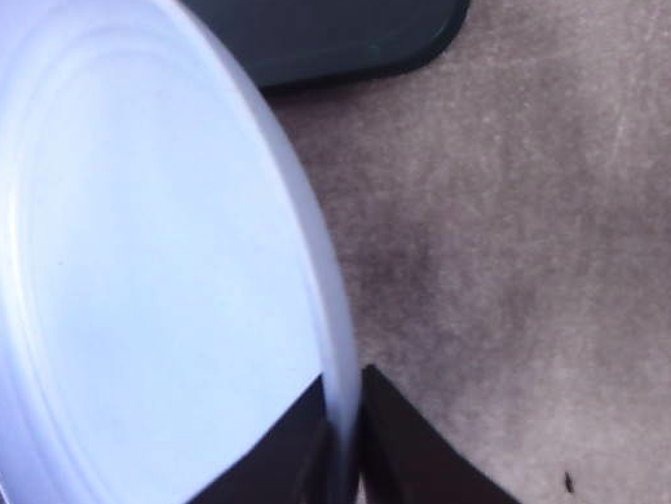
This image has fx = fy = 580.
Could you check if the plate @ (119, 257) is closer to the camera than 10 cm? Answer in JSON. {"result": false}
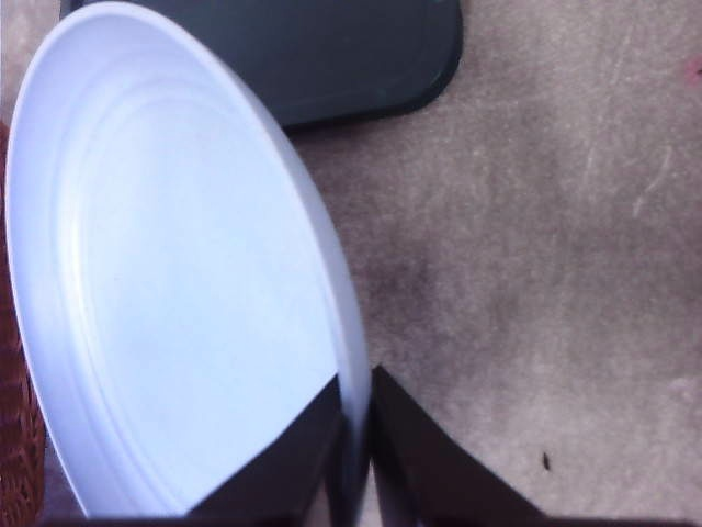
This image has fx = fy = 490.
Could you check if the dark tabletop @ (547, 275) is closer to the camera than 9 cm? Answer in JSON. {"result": false}
